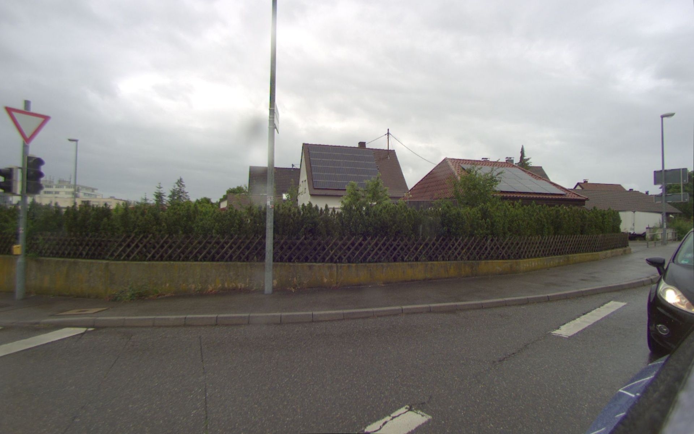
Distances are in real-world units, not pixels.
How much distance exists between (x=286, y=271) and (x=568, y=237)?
8804 millimetres

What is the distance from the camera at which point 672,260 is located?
441 centimetres

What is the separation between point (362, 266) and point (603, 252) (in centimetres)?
948

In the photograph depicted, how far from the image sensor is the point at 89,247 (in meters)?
8.23

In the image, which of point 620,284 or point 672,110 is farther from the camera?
point 672,110

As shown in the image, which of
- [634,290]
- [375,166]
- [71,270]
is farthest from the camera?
[375,166]

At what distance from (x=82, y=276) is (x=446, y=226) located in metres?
8.35

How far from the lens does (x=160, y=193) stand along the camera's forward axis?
129 feet

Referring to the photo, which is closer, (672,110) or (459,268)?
(459,268)

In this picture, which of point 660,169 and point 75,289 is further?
point 660,169

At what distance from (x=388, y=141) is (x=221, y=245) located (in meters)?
29.2

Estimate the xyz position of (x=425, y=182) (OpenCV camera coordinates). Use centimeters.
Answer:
(539, -192, 2331)

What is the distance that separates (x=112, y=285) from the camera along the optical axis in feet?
25.5

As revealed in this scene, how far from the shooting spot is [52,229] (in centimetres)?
875

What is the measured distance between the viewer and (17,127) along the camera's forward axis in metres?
7.86

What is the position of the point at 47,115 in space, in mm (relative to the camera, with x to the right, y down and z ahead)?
(-6845, -2173, 8330)

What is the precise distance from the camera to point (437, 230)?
8843 mm

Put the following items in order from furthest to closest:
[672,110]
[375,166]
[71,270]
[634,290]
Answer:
1. [375,166]
2. [672,110]
3. [71,270]
4. [634,290]

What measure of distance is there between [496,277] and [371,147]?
27868 mm

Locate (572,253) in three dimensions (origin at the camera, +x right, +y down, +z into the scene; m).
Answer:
(7.00, 1.20, 10.92)

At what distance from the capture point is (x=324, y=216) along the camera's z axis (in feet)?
27.3

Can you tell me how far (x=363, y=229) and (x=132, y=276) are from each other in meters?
5.13

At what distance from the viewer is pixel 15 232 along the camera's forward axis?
8682mm
